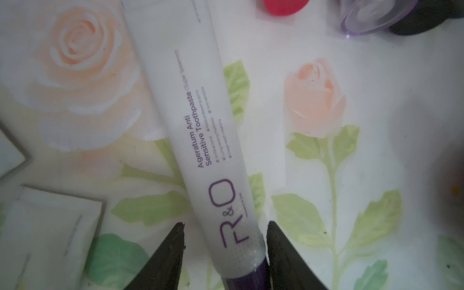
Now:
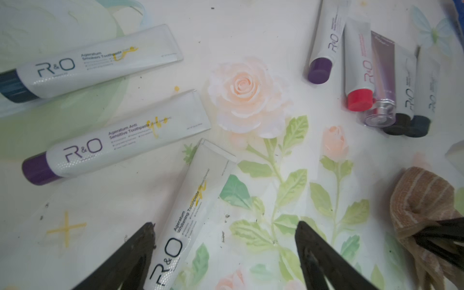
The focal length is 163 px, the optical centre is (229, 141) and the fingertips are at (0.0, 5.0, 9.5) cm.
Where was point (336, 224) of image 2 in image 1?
[338, 254]
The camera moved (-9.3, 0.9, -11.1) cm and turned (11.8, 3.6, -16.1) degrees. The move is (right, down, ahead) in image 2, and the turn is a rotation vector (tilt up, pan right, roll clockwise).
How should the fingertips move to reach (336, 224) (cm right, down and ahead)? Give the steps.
Match in image 1: (338, 254)
Lens distortion: small
With the camera's turn undone = (338, 254) rotated by (-11.8, -3.6, 16.1) degrees = (299, 338)
Disparity in y = 338 - 224 = 114 px
Pixels from centre = 338 - 141 = 197 px
Depth = (focal length * move down - pixels from centre * move ahead) / disparity = (163 * 0.9 - 197 * (-11.1)) / 114 = (146.7 - (-2186.7)) / 114 = 2333.4 / 114 = 20.5 cm
Right of the camera ~ 13.6 cm
Down from the camera ~ 9.8 cm
From the fingertips = (right, down, depth) - fingertips = (13.6, 9.8, 20.5) - (0.0, 5.0, 9.5) = (13.6, 4.8, 11.0) cm
Between the fingers? no
